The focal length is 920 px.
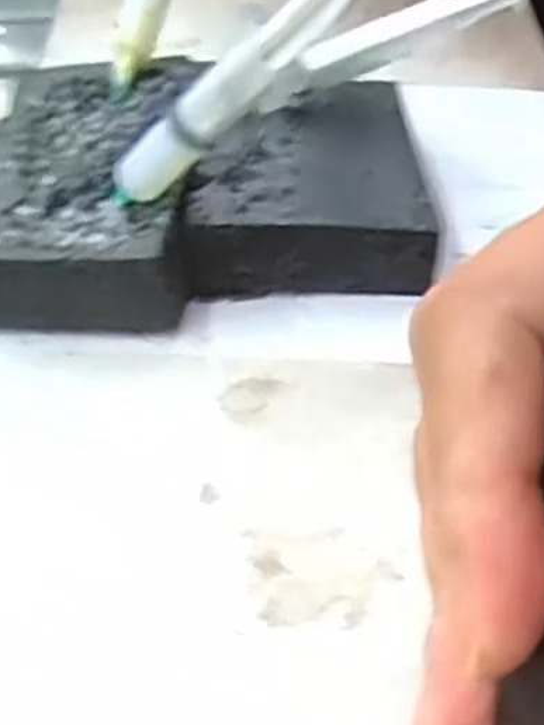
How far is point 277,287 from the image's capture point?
0.331m

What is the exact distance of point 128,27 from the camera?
37.2cm

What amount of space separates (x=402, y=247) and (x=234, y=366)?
7.1 centimetres

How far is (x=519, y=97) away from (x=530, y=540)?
0.340 metres

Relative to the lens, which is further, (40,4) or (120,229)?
(40,4)

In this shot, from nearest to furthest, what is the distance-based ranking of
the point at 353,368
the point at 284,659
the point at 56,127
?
the point at 284,659, the point at 353,368, the point at 56,127

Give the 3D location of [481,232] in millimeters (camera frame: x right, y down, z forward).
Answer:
(82, -51, 355)

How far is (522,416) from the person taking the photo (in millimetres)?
122

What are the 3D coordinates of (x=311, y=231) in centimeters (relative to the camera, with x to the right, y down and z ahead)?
(1.4, -4.5, 31.4)

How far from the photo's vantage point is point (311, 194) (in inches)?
12.60

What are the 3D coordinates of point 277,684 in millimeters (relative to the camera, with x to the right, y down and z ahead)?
(2, 85, 240)

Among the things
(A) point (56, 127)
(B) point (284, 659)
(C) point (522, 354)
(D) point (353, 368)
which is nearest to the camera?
(C) point (522, 354)

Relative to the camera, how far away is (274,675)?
242 millimetres

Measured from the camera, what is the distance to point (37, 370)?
321mm

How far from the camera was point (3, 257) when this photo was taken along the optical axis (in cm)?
30.8

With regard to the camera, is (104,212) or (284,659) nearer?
(284,659)

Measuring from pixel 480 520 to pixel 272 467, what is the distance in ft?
0.550

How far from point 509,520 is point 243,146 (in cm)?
25.0

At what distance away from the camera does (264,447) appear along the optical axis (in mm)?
291

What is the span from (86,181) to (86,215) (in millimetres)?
16

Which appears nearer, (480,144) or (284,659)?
(284,659)

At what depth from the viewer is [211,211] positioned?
1.042 ft

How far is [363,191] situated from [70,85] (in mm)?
139
